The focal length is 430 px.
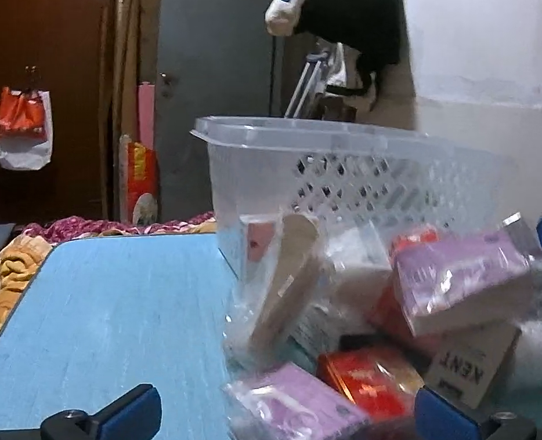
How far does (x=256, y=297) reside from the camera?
0.21 metres

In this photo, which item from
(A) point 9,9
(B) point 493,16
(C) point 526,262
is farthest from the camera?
(A) point 9,9

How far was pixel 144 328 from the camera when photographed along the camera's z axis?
279 mm

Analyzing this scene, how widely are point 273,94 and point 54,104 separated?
1.41 metres

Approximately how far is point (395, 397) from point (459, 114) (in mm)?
1163

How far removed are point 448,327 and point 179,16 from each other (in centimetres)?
272.0

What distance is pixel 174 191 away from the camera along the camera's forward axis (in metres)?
2.74

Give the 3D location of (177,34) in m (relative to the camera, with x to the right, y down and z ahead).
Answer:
(-0.579, -1.181, 2.499)

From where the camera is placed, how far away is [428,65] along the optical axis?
1.28 metres

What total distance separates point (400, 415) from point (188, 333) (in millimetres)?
155

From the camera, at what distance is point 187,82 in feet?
8.58

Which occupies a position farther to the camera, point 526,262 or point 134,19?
point 134,19

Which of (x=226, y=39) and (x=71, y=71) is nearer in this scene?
(x=71, y=71)

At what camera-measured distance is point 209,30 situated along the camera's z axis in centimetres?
255.6

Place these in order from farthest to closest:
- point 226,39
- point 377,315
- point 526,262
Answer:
point 226,39
point 377,315
point 526,262

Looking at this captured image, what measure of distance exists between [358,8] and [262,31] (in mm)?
1517

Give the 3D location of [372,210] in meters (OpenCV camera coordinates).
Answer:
(0.081, -0.008, 0.339)

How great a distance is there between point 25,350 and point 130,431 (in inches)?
7.06

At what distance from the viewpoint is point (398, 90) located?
1.45 meters

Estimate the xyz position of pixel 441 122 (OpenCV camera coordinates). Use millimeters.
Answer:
(516, -315, 1242)

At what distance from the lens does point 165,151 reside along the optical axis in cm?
267.5

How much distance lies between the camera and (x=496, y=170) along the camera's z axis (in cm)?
35.1

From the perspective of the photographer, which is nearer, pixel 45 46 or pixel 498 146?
pixel 498 146
